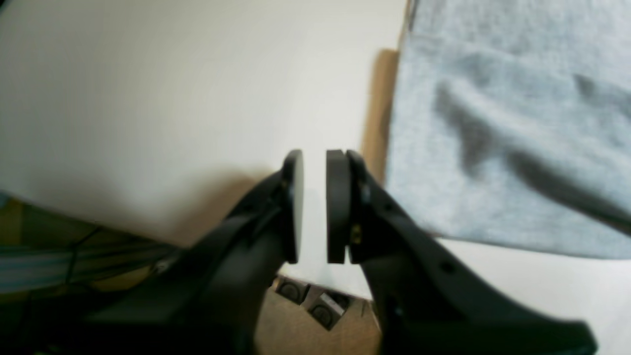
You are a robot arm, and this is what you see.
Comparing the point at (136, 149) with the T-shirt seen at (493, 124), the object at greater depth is the point at (136, 149).
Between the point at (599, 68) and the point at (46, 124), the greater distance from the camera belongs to the point at (46, 124).
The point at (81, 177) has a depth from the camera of 22.1 cm.
